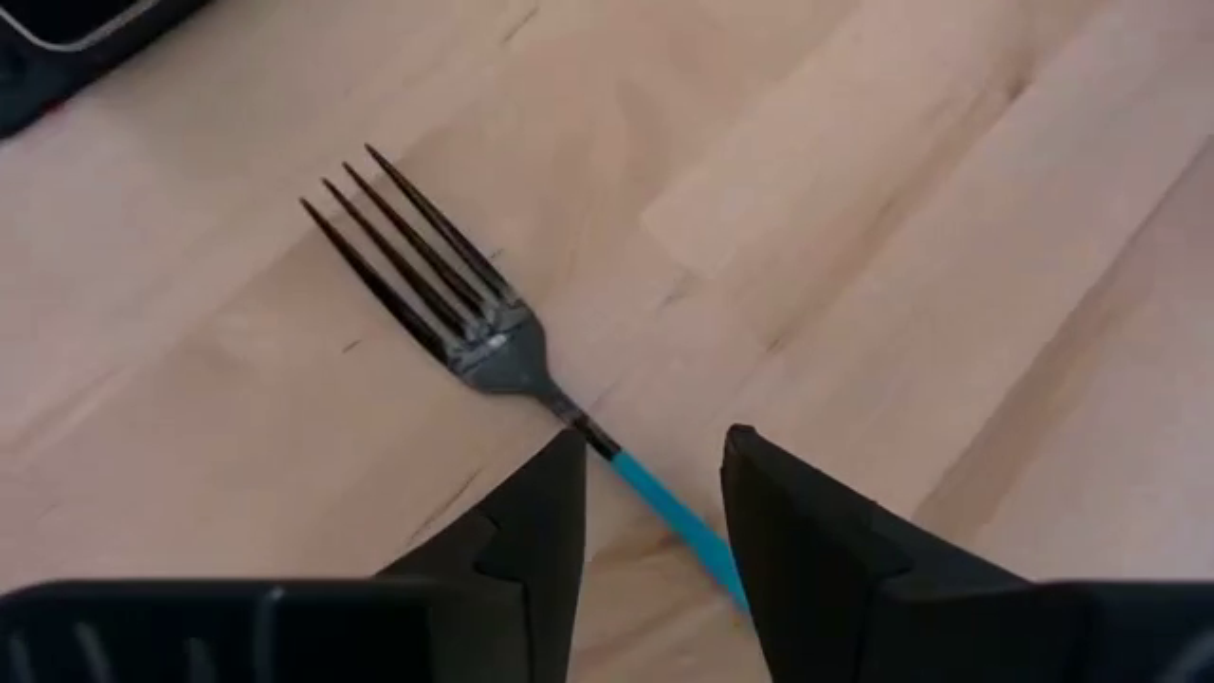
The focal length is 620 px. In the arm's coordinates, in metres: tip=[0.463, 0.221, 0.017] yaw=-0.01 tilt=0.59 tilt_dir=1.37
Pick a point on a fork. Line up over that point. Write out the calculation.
Fork: pixel (482, 340)
Spot straight below the gripper: (640, 454)
Gap right in the image ~ -0.033 m
Gap up in the image ~ 0.024 m
Image right, in the arm's axes = (cos(yaw), sin(yaw)) = (cos(-0.01), sin(-0.01)) = (1.000, -0.010)
Image up, in the arm's axes = (-sin(yaw), cos(yaw)) = (0.010, 1.000)
Move = gap right * image right + gap up * image up = -0.033 * (1.000, -0.010) + 0.024 * (0.010, 1.000) = (-0.033, 0.024) m
Target = tip + move = (0.463, 0.221) + (-0.033, 0.024) = (0.430, 0.245) m
Distance to move = sqrt((-0.033)**2 + 0.024**2) = 0.041 m
Lined up before moving (within 0.02 m)? 0.041 >= 0.02, so no
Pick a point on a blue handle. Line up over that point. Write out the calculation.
Blue handle: pixel (710, 549)
Spot straight below the gripper: (640, 454)
Gap right in the image ~ 0.014 m
Gap up in the image ~ -0.019 m
Image right, in the arm's axes = (cos(yaw), sin(yaw)) = (cos(-0.01), sin(-0.01)) = (1.000, -0.010)
Image up, in the arm's axes = (-sin(yaw), cos(yaw)) = (0.010, 1.000)
Move = gap right * image right + gap up * image up = 0.014 * (1.000, -0.010) + (-0.019) * (0.010, 1.000) = (0.014, -0.019) m
Target = tip + move = (0.463, 0.221) + (0.014, -0.019) = (0.477, 0.202) m
Distance to move = sqrt(0.014**2 + (-0.019)**2) = 0.024 m
Lined up before moving (within 0.02 m)? 0.024 >= 0.02, so no
